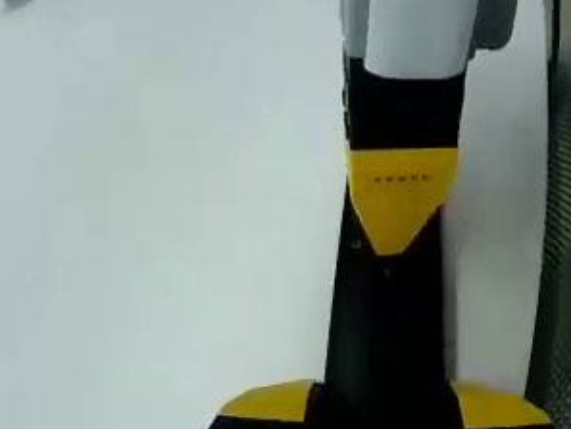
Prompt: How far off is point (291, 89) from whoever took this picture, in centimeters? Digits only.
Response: 21.8

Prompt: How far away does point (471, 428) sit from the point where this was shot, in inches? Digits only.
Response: 3.0

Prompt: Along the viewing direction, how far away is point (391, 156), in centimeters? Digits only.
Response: 9.1

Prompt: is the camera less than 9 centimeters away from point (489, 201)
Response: no

